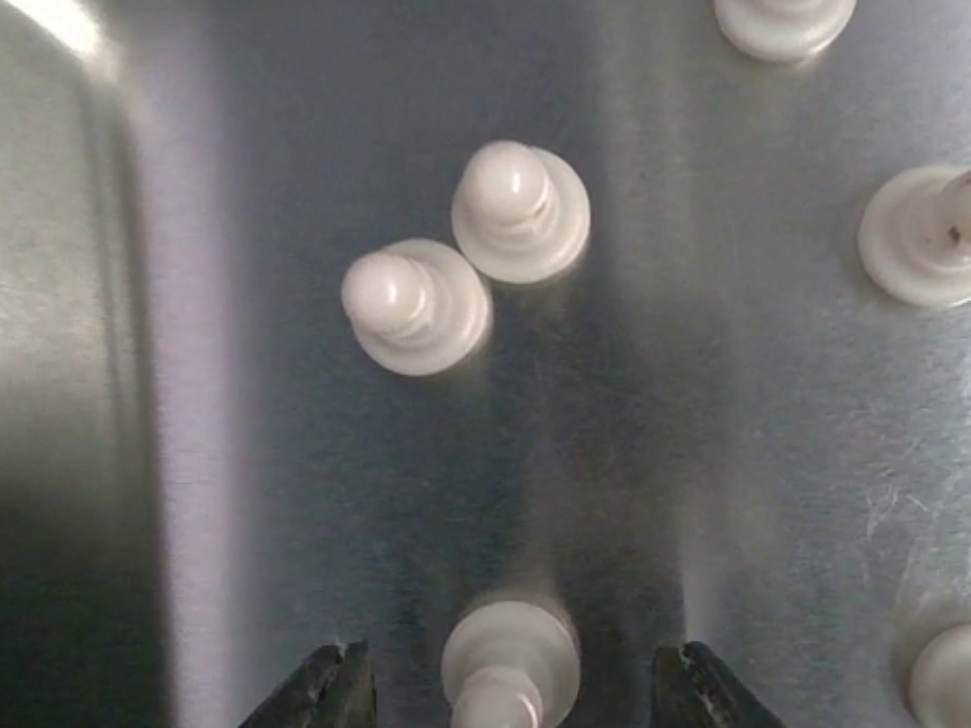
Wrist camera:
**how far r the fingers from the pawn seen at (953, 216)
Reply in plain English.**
6.6 cm, roughly.

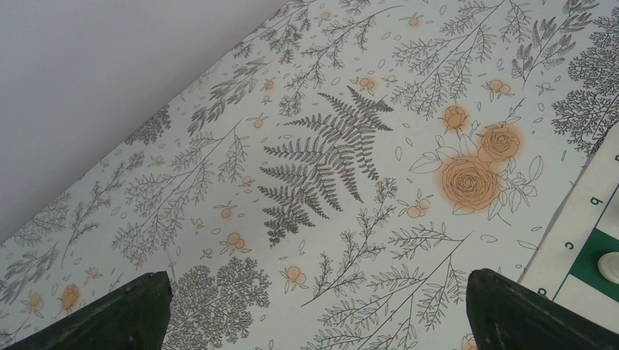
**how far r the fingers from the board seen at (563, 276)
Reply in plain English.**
20.3 cm, roughly.

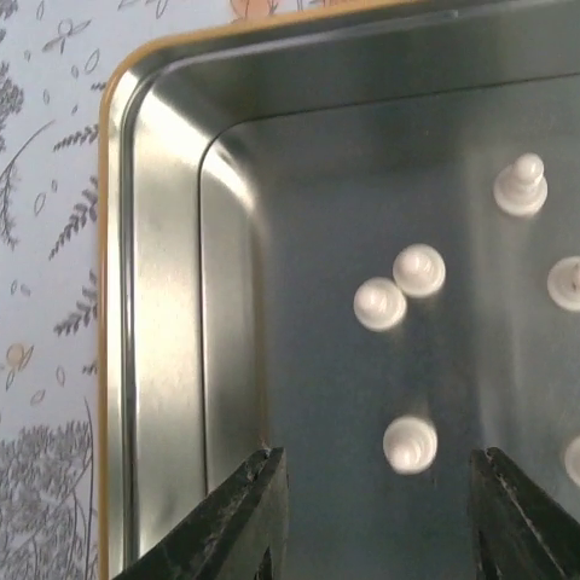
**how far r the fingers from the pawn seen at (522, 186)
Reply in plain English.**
9.6 cm, roughly.

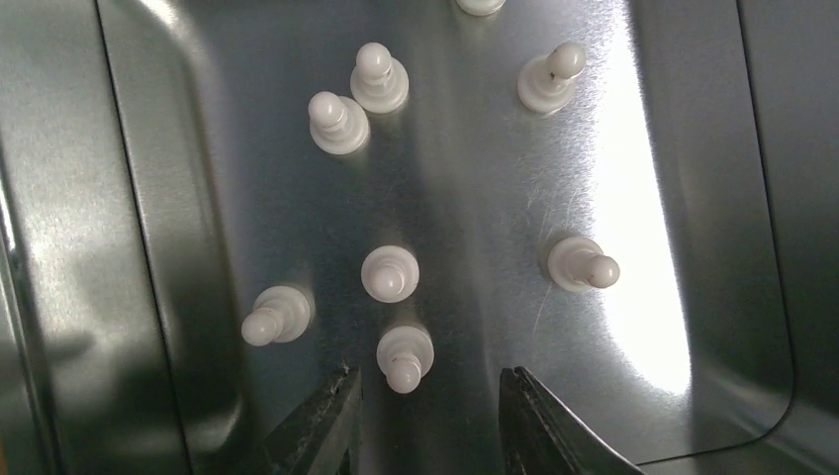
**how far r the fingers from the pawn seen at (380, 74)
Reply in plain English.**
7.6 cm, roughly.

